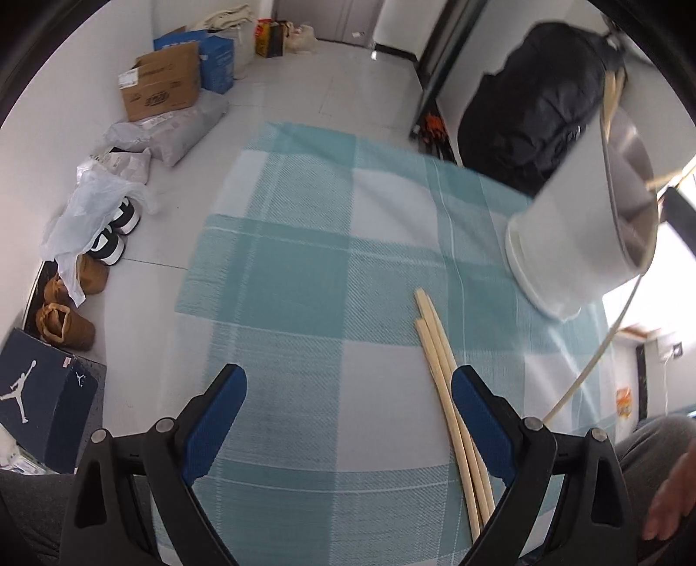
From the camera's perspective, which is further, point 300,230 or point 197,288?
point 300,230

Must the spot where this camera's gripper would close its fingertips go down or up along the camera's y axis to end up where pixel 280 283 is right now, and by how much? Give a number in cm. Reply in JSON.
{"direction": "up", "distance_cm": 4.3}

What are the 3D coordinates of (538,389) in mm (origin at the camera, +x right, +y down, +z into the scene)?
(150, 72, 162)

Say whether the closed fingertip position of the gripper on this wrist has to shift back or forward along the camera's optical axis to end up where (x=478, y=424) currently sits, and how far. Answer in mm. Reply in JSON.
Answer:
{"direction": "back", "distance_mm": 50}

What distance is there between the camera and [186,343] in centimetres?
12.4

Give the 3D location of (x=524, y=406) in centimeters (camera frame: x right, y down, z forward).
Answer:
(13.2, 8.1, 15.5)

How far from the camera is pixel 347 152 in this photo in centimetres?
21.0

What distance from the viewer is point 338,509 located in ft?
0.358

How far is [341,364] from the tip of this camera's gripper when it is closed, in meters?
0.012

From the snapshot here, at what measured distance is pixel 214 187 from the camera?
0.655m

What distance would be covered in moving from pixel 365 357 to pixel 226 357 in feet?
0.247

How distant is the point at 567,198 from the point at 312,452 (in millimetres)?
226

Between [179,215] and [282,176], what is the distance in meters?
0.594

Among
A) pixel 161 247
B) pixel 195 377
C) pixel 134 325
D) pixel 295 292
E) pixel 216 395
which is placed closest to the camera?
pixel 216 395

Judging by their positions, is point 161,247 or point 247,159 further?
point 161,247

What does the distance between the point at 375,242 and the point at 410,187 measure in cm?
7.2

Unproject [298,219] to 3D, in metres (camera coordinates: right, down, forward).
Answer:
(-0.032, -0.051, 0.171)

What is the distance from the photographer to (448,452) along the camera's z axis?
0.134m

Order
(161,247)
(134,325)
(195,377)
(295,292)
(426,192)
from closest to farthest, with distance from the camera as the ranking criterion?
(195,377), (295,292), (426,192), (134,325), (161,247)

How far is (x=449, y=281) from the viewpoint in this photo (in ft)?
0.588

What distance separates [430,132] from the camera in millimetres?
876

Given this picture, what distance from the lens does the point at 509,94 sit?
31.8 cm

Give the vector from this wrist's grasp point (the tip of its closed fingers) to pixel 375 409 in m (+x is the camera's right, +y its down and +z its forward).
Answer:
(0.015, 0.026, 0.006)

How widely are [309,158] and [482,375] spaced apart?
8.19 inches

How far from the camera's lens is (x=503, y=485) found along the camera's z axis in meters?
0.129

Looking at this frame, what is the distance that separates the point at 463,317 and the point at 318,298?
0.098 meters

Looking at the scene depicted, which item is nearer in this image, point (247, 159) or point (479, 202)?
point (247, 159)
